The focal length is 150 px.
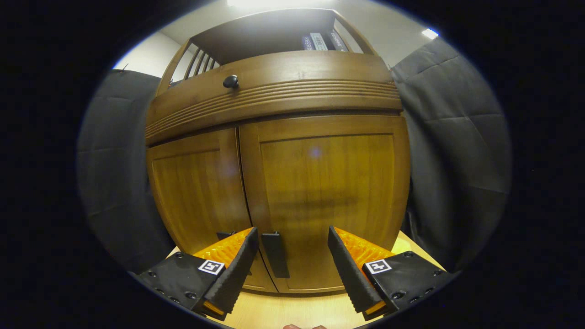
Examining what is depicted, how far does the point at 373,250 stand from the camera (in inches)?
3.40

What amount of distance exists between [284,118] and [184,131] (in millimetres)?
190

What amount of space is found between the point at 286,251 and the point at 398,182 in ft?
0.756

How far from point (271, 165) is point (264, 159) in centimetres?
1.3

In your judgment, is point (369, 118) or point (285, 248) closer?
point (369, 118)

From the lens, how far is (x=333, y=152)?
18.8cm

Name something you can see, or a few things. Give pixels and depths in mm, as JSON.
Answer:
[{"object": "round knob", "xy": [230, 82], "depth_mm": 179}]

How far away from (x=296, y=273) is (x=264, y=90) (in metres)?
0.390

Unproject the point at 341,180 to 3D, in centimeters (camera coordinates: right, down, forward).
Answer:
(6.6, 2.0, 19.3)

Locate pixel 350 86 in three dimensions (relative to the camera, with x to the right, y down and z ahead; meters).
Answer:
(0.086, -0.141, 0.178)

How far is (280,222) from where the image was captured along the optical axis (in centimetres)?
20.9

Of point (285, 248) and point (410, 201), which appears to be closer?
point (285, 248)

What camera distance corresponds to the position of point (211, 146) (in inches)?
7.85

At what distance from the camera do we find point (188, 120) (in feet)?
0.671

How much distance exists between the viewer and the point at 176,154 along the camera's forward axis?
20.6 cm

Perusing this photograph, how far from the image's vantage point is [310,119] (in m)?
0.184

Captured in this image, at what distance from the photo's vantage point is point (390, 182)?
189 mm
